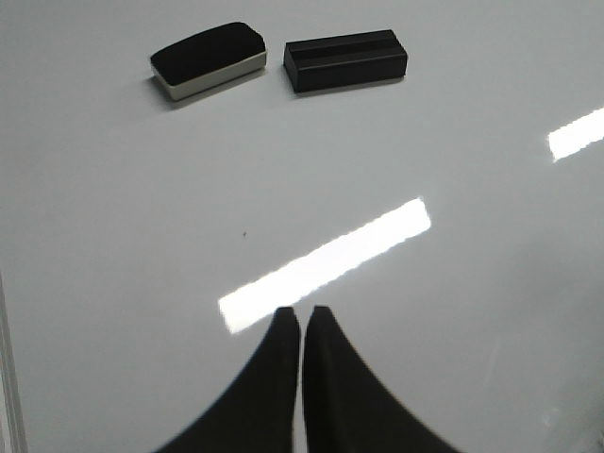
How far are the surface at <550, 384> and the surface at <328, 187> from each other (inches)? 8.9 inches
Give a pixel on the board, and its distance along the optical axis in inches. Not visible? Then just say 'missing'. <425, 112>, 18.8 inches
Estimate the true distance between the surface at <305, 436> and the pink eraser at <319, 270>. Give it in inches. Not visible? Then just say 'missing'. missing
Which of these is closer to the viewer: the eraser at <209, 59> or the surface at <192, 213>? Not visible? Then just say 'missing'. The surface at <192, 213>
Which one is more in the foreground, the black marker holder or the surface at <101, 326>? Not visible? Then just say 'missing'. The surface at <101, 326>
